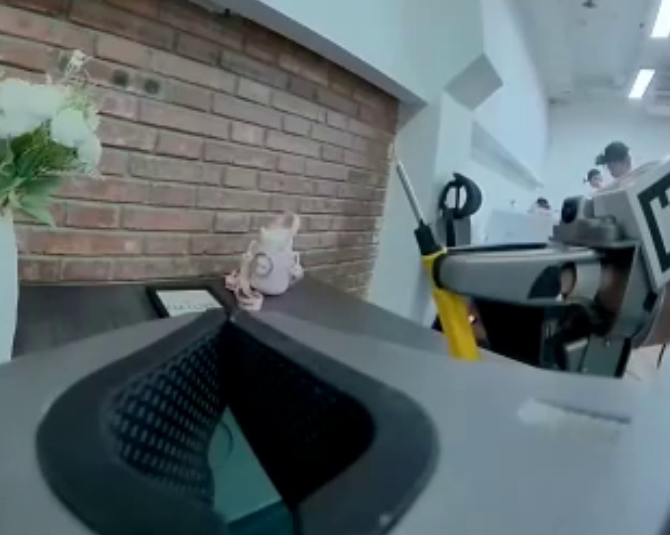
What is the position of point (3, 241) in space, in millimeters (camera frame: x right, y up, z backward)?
(-360, 0, -250)

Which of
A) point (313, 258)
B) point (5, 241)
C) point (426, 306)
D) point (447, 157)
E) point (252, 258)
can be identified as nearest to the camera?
point (5, 241)

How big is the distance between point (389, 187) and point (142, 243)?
1047 millimetres

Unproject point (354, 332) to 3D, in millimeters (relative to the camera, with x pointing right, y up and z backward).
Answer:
(43, -139, -749)

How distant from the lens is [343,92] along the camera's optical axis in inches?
39.99

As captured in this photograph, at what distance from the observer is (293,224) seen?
78.9 cm

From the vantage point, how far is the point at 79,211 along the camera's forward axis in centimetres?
50.4

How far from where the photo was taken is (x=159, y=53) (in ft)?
1.661

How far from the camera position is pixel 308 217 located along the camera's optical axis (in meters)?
1.057

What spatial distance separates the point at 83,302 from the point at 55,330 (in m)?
0.111

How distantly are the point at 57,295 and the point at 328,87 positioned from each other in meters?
0.944

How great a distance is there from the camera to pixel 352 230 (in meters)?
1.280

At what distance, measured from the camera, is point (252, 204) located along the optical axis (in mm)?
854

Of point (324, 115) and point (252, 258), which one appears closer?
point (252, 258)

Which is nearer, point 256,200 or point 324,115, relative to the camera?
point 256,200

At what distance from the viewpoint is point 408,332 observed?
0.811m

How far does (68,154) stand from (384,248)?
1291 mm

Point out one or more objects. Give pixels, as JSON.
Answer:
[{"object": "screwdriver", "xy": [456, 319]}]
